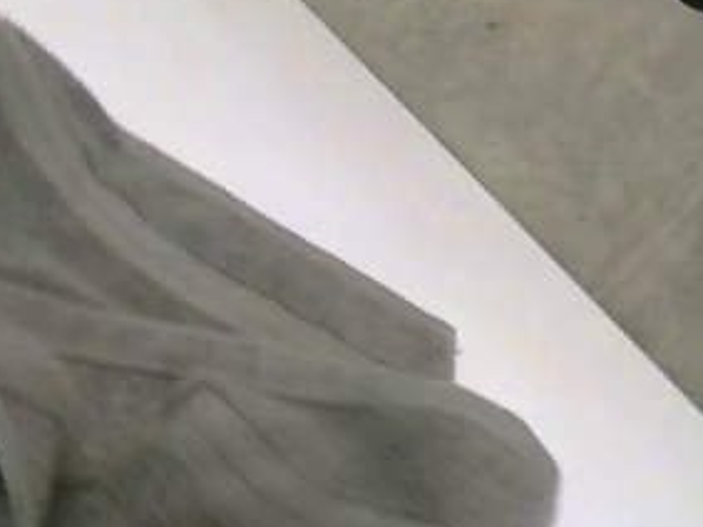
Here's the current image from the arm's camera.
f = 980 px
Q: The spot at pixel x=177, y=73 and the spot at pixel x=622, y=518: which one is nearer to the camera?
A: The spot at pixel x=622, y=518
Q: How far is the spot at pixel x=214, y=98 from where the picture was taken?
A: Approximately 0.634 m
Q: how far away is the spot at pixel x=592, y=8 from the camera in this shot
A: Approximately 0.723 m
Q: Is the spot at pixel x=542, y=274 out past 0.4 m from the camera? Write 1 for yes and 0 for no.
A: 1
Q: What distance is the spot at pixel x=671, y=68 from the camera at?
A: Approximately 0.690 m
Q: How far is the spot at pixel x=592, y=8 located from the spot at pixel x=671, y=68?
A: Approximately 0.078 m
Q: What's the 3D distance the spot at pixel x=177, y=73 to the spot at pixel x=542, y=274?
A: Approximately 0.299 m
Q: What's the depth to the spot at pixel x=654, y=11?
A: Approximately 0.695 m
